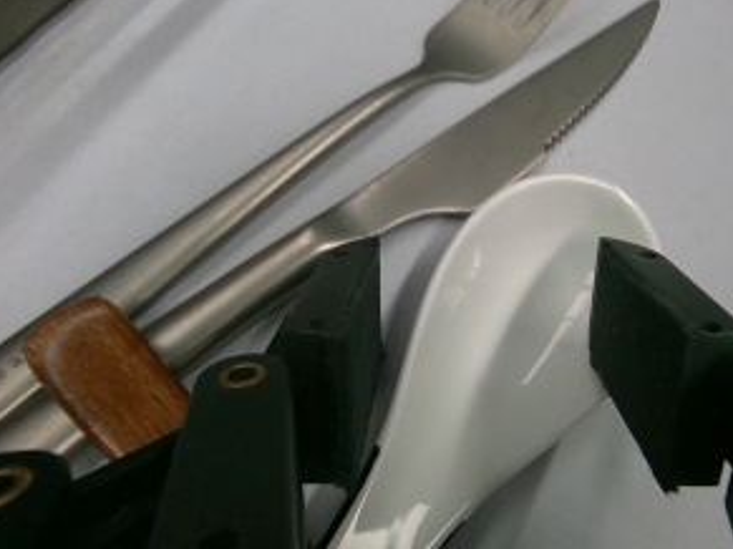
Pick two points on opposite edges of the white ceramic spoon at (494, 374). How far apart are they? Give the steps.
True span ~ 3.3 cm
Edge pixels: (412, 343), (589, 410)
Apparent span = sqrt((589 - 412)**2 + (410 - 343)**2) = 189 px
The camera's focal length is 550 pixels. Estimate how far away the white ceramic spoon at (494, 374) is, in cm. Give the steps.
Distance from the camera = focal length * true span / apparent span = 550 * 3.3 / 189 = 9.6 cm
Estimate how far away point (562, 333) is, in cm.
9.9
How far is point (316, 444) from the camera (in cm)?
7.2
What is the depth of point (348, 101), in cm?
13.8
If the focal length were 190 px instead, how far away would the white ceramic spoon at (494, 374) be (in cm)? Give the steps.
Distance from the camera = focal length * true span / apparent span = 190 * 3.3 / 189 = 3.3 cm
